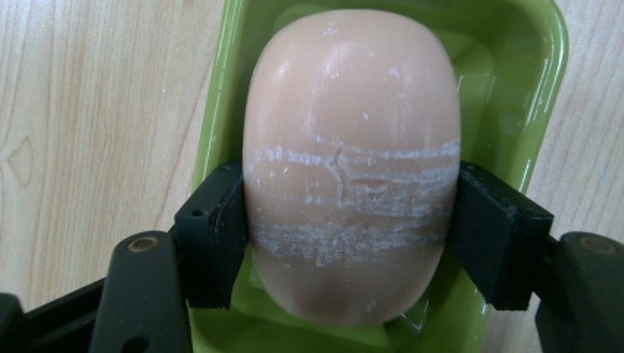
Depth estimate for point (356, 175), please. 6.9 cm
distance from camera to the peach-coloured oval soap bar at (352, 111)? 6.7 cm
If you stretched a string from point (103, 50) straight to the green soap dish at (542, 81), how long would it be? 15.1 cm
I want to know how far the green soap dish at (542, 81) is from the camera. 8.2 cm
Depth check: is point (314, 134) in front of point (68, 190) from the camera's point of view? yes
